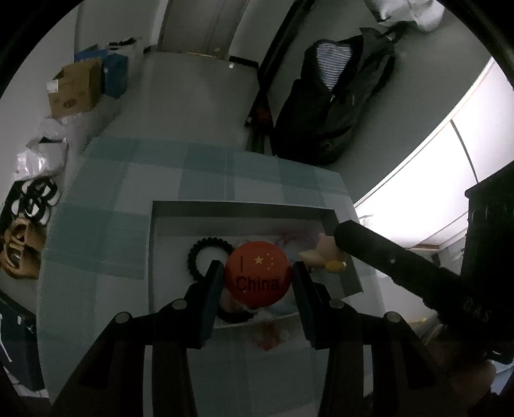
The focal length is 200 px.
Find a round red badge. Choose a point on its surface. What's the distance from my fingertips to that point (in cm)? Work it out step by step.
Where the fingertips would meet: at (256, 270), depth ≈ 13.1 cm
Round red badge: at (257, 269), depth ≈ 11.5 cm
Ahead = object depth - fingertip depth = 11.5 - 13.1 = -1.6 cm
Right of the fingertips ≈ 0.1 cm
Down from the fingertips ≈ -0.4 cm
Total distance = √(ahead² + right² + down²) = √((-1.6)² + 0.1² + (-0.4)²) = 1.7 cm
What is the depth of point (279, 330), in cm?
17.0
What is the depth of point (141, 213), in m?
0.188
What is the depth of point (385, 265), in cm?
8.7
